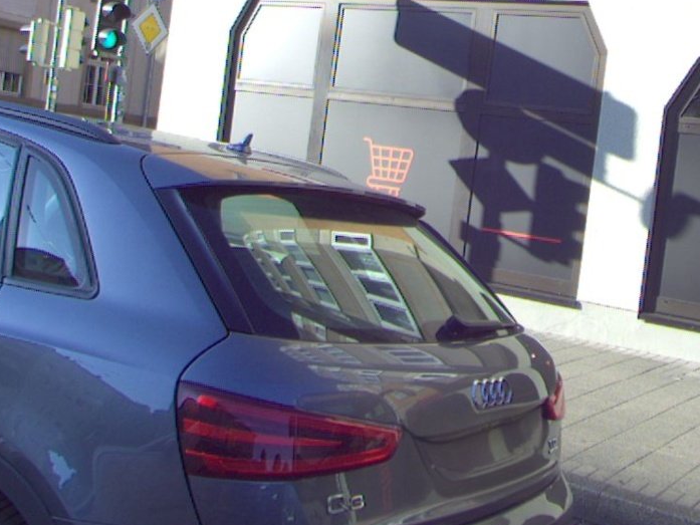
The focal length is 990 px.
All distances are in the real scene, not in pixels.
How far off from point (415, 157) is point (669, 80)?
2927 mm

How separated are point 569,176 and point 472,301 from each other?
23.7 feet

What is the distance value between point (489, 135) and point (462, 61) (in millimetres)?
831

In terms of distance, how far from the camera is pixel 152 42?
1072 cm

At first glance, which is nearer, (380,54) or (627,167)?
(627,167)

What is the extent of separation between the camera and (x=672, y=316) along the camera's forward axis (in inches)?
364

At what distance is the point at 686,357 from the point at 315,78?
5229 millimetres

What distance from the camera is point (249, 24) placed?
40.1 feet

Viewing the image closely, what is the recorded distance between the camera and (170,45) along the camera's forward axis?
1286 cm

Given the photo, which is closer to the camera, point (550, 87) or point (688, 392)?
point (688, 392)

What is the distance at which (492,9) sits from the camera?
10274mm

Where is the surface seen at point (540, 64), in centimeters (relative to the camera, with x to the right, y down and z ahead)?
(197, -197, 997)

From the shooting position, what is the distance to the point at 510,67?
1017 centimetres

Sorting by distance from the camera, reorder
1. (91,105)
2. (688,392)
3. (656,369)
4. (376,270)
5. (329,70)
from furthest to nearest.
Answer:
(91,105)
(329,70)
(656,369)
(688,392)
(376,270)

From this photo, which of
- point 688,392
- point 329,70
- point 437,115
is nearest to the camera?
point 688,392

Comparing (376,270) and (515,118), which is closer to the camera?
(376,270)

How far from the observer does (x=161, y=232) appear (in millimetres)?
2364

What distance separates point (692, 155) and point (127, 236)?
773 centimetres

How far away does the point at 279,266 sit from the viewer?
2.93 m

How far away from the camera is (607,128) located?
9.49 m

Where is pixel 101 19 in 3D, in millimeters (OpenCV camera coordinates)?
(-7788, -7474, 31946)

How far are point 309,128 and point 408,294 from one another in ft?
28.6

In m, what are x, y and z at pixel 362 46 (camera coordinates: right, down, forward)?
(0.16, -2.39, 11.24)
